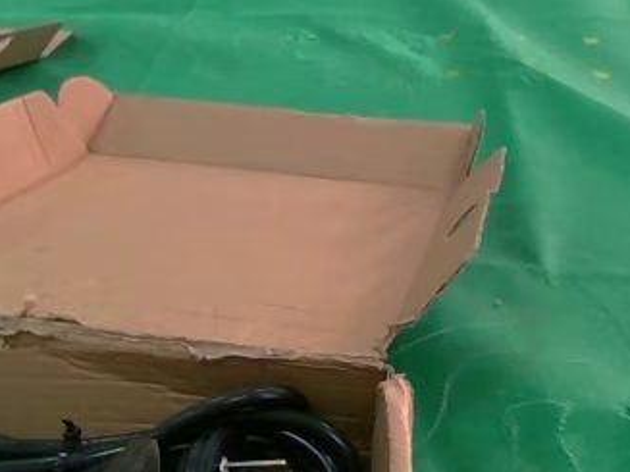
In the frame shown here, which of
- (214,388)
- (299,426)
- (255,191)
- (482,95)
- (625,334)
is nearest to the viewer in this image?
(299,426)

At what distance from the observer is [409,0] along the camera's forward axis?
620 mm

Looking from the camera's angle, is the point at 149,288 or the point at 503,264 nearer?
the point at 149,288

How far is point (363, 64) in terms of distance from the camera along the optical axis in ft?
1.750

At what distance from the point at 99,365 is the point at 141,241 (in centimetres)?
8.1

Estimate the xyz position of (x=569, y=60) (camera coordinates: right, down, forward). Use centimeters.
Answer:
(18.1, -12.4, 51.2)

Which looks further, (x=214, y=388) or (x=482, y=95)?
(x=482, y=95)

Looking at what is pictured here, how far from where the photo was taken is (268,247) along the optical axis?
0.356 m

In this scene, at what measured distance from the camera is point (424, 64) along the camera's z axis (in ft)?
1.726

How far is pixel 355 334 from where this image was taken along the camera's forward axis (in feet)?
0.954

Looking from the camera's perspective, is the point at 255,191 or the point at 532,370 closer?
the point at 532,370

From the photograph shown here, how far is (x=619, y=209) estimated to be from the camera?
38.2cm

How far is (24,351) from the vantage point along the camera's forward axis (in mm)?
301

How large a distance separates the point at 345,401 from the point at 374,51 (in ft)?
1.103

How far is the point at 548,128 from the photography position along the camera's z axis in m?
0.446

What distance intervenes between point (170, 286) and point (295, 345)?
7.1cm

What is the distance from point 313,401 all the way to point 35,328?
11.0cm

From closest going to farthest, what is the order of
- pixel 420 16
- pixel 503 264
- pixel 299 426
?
pixel 299 426 < pixel 503 264 < pixel 420 16

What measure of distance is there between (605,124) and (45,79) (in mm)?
391

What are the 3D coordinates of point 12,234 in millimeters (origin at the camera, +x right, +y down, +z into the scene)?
(-142, -2, 375)

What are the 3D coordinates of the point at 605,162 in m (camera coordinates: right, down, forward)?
(0.166, -0.041, 0.415)

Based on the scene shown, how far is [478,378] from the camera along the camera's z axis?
30.7 cm

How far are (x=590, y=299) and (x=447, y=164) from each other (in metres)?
0.106
